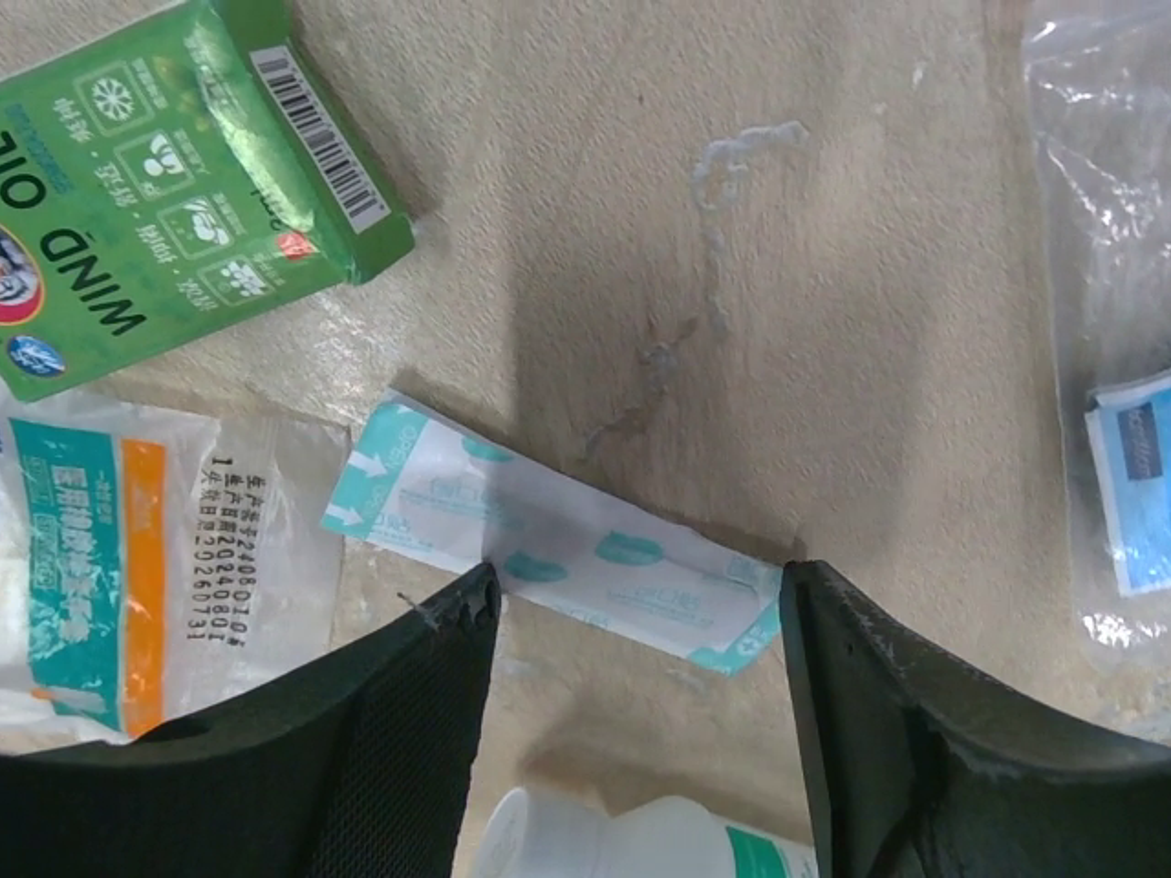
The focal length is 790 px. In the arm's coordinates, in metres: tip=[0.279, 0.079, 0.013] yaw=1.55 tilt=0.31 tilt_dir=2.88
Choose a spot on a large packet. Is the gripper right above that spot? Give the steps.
Large packet: at (443, 498)
Spot straight below the gripper: (654, 572)
Error right in the image ~ -0.037 m
Error up in the image ~ 0.018 m
Image right, in the arm's axes = (cos(yaw), sin(yaw)) = (cos(1.55), sin(1.55)) = (0.021, 1.000)
Image up, in the arm's axes = (-sin(yaw), cos(yaw)) = (-1.000, 0.021)
Move = error right * image right + error up * image up = -0.037 * (0.021, 1.000) + 0.018 * (-1.000, 0.021) = (-0.019, -0.037) m
Target = tip + move = (0.279, 0.079) + (-0.019, -0.037) = (0.260, 0.042) m
Distance to move = sqrt((-0.019)**2 + (-0.037)**2) = 0.042 m
Lined up (within 0.02 m)? 0.042 >= 0.02, so no
